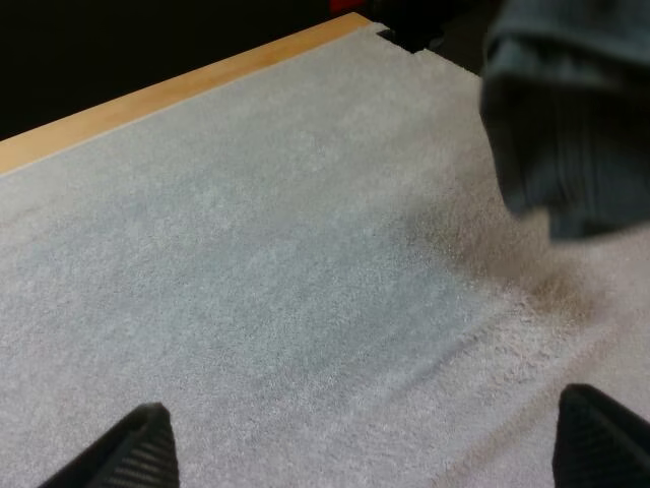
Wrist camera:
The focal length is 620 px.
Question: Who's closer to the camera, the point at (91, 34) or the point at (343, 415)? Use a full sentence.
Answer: Comparing how far the point at (91, 34) and the point at (343, 415) are from the camera, the nearer is the point at (343, 415).

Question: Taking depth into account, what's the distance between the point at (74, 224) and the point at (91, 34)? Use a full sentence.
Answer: The vector from the point at (74, 224) to the point at (91, 34) has a length of 318 mm.

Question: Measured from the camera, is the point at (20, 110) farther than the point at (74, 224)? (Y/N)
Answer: Y.

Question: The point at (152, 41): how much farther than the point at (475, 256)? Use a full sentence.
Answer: The extra depth of the point at (152, 41) over the point at (475, 256) is 232 mm.

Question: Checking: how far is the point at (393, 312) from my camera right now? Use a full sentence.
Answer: The camera's distance to the point at (393, 312) comes out to 494 mm.

